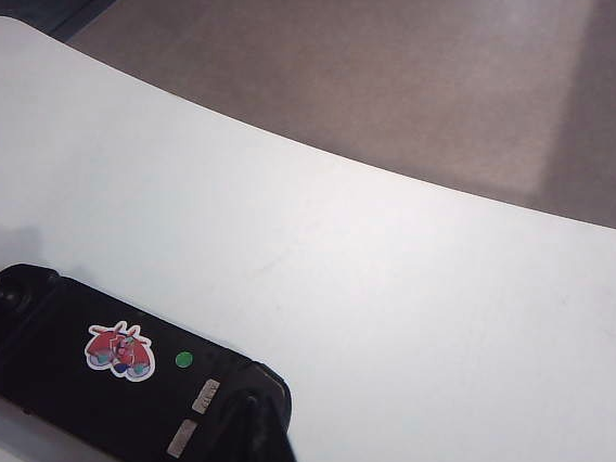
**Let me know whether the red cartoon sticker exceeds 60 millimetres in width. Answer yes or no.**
no

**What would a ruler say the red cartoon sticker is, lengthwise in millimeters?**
about 42 millimetres

